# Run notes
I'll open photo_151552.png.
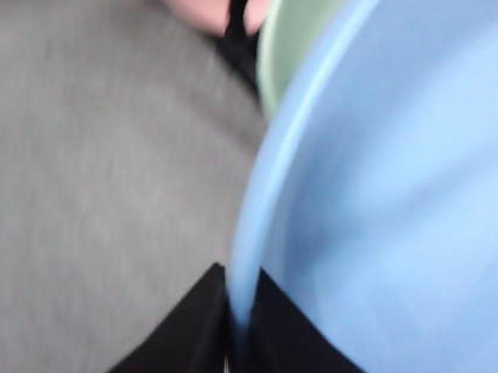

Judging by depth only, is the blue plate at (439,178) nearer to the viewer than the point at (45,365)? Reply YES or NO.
YES
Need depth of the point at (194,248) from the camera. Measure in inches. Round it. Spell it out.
fifteen inches
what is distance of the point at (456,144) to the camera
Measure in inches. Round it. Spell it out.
seven inches
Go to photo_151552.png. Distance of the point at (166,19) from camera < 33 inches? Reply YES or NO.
YES
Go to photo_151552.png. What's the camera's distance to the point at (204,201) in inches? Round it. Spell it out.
fifteen inches
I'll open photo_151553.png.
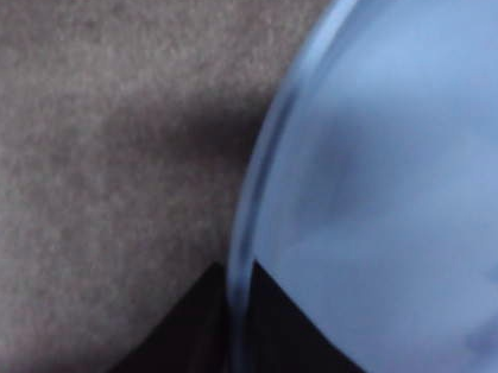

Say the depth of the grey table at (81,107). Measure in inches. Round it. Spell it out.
five inches
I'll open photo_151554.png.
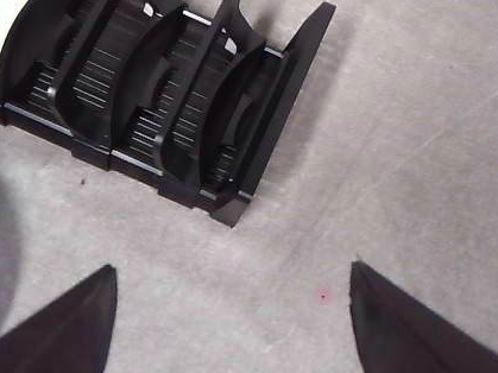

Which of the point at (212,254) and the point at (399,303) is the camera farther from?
the point at (212,254)
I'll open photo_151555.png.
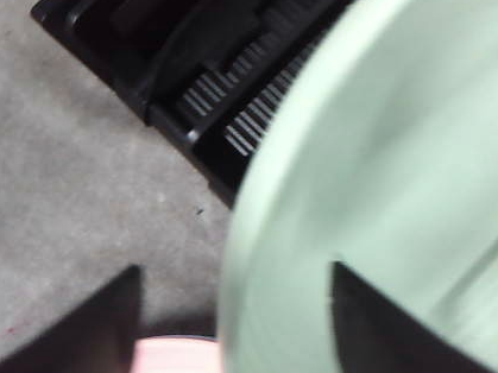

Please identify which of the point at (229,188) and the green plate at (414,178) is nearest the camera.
the green plate at (414,178)
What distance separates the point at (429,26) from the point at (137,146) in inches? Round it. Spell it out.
seven inches
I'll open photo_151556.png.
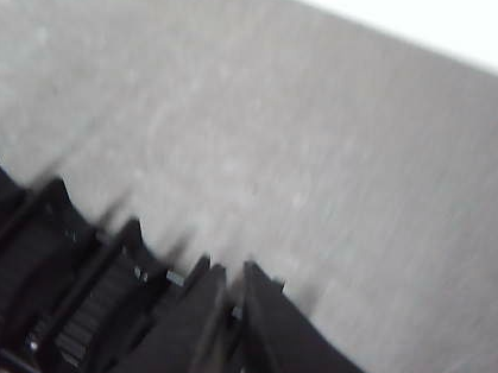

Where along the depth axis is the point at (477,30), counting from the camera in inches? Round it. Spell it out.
twenty-three inches
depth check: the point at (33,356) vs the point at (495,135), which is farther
the point at (495,135)
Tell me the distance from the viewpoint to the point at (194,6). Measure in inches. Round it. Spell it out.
twenty-five inches
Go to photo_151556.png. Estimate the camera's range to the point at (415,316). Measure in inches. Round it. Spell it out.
seventeen inches
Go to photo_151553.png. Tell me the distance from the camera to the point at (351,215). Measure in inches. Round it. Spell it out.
six inches
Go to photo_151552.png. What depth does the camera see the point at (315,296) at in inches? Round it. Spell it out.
seven inches
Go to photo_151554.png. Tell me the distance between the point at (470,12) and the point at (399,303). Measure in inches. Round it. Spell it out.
fourteen inches
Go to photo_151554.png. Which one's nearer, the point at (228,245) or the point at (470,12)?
the point at (228,245)
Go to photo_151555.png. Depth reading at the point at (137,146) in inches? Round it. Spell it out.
eleven inches
